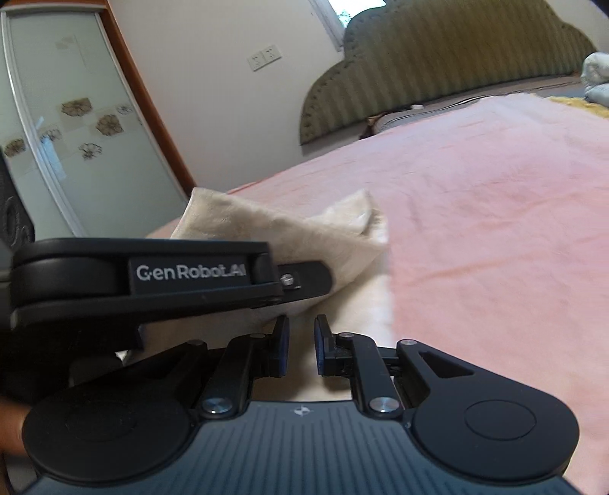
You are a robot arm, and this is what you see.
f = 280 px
**Which one is more distant from the lens: pixel <482, 161> or pixel <126, 200>?**
That's pixel <126, 200>.

**Which one is more distant from the lens: pixel <343, 93> or pixel <154, 392>?**
That's pixel <343, 93>.

**Which one is more distant from the lens: pixel <394, 168> or pixel <332, 123>?**
That's pixel <332, 123>.

**How far into the scene is pixel <383, 70>, counting from the camera?**
Maybe 110.6 centimeters.

**Length of the straight line joining pixel <343, 93> and pixel <332, 123>?**
Around 16.9 centimeters.

